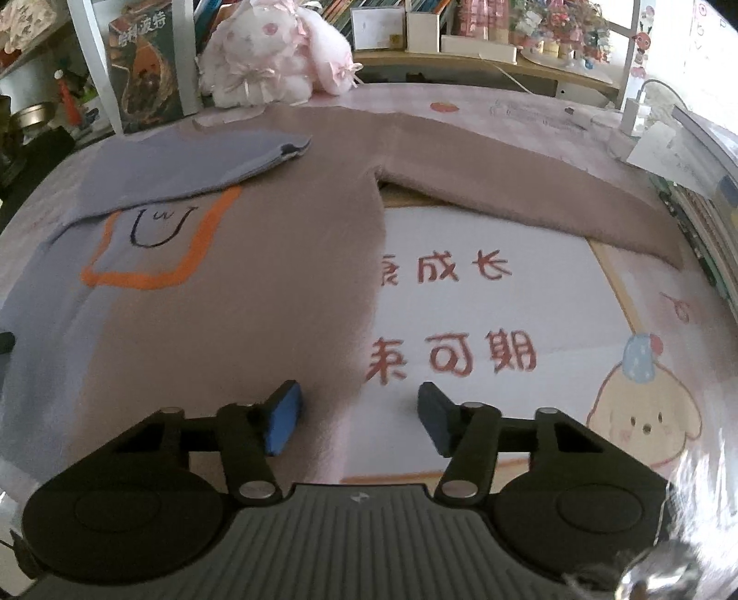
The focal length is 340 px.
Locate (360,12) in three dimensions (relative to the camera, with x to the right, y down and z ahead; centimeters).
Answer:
(0.0, -46.4, 39.1)

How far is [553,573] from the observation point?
0.108 feet

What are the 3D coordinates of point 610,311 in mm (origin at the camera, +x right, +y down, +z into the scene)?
(164, 2, 183)

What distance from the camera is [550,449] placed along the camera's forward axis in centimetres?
6.6

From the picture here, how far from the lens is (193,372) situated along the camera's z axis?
0.560ft

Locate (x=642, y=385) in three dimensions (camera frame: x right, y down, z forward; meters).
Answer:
(0.169, 0.046, 0.151)

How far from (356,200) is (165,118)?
42.0 centimetres

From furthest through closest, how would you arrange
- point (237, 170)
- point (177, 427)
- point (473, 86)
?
point (473, 86)
point (237, 170)
point (177, 427)

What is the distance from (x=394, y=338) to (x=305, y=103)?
373mm

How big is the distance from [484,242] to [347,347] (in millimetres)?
124

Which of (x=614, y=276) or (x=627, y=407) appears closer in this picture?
(x=627, y=407)

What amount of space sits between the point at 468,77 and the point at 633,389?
20.41 inches

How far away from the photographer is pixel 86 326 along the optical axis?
0.191 meters

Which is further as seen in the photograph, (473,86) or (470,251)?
(473,86)

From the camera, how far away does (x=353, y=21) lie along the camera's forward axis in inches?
15.87

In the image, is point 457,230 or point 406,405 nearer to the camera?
point 406,405

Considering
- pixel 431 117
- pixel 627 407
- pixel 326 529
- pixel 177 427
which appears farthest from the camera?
pixel 431 117

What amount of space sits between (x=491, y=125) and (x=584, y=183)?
13.9 centimetres

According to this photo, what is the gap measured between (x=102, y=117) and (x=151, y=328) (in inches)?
25.89

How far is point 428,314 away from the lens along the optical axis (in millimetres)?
193

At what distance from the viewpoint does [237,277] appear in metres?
0.209

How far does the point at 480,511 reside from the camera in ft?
0.165

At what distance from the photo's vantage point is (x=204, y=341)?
18.2cm
